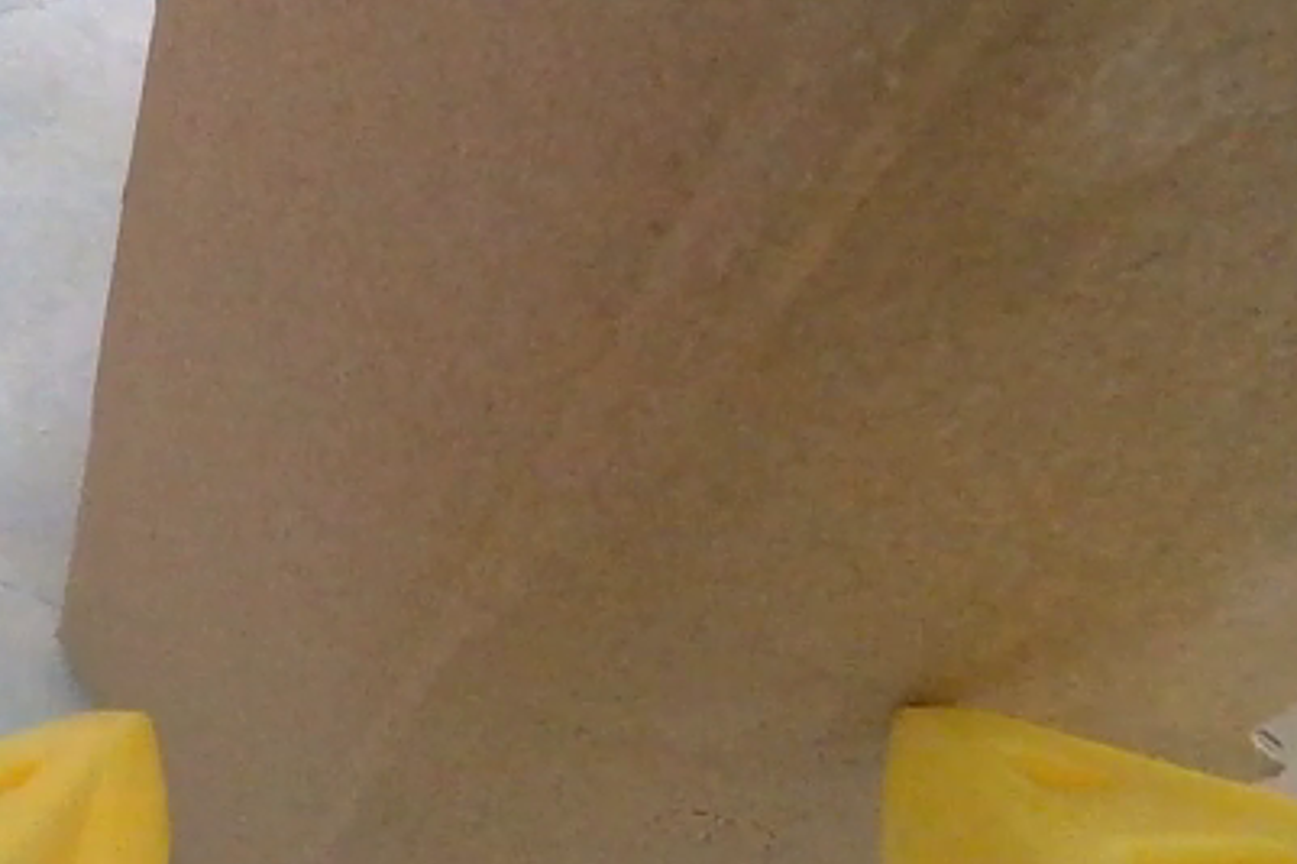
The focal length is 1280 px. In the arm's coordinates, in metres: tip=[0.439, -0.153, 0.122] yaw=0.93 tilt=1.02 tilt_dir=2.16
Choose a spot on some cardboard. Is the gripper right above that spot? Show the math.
Cardboard: pixel (764, 263)
Where the gripper would land: (394, 807)
Error right in the image ≈ -0.009 m, after correcting for the viewing angle (in raw pixels, the point is right of the landing spot)
Error up in the image ≈ 0.019 m
Image right, in the arm's axes = (cos(yaw), sin(yaw)) = (cos(0.93), sin(0.93)) = (0.598, 0.802)
Image up, in the arm's axes = (-sin(yaw), cos(yaw)) = (-0.802, 0.598)
Move = error right × image right + error up × image up = -0.009 × (0.598, 0.802) + 0.019 × (-0.802, 0.598) = (-0.021, 0.004) m
Target = tip + move = (0.439, -0.153) + (-0.021, 0.004) = (0.418, -0.149) m
Length of the move = √((-0.021)² + 0.004²) = 0.021 m
Lined up (within 0.02 m)? 0.021 ≥ 0.02, so no
